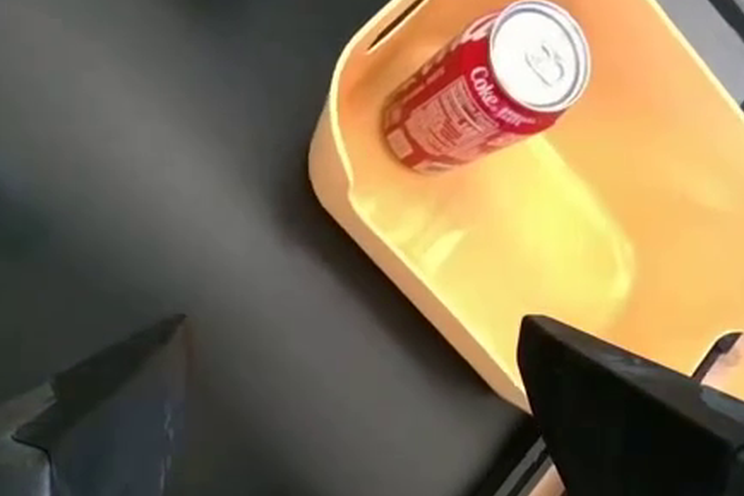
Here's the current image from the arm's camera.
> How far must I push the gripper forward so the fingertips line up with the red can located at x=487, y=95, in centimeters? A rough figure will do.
17 cm.
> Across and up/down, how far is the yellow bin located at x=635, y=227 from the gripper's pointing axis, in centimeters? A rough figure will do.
Right 22 cm, then down 7 cm.
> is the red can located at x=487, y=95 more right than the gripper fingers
Yes.
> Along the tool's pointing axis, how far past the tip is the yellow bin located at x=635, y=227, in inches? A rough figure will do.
11 in.
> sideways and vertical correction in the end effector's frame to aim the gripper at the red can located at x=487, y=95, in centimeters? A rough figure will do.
Right 8 cm, then up 3 cm.
